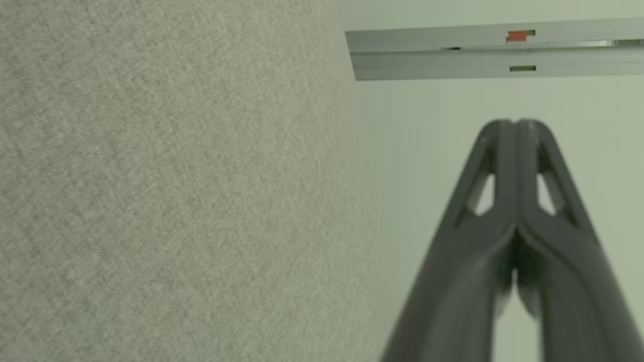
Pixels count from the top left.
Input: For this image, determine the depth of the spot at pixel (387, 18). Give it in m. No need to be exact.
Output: 0.75 m
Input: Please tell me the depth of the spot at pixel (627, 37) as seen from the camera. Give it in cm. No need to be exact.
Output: 66 cm
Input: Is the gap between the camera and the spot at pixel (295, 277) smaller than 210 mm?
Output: No
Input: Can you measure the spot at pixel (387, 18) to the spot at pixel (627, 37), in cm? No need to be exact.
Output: 31 cm
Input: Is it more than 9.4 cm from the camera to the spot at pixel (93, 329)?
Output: Yes
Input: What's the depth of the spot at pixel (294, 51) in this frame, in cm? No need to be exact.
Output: 35 cm
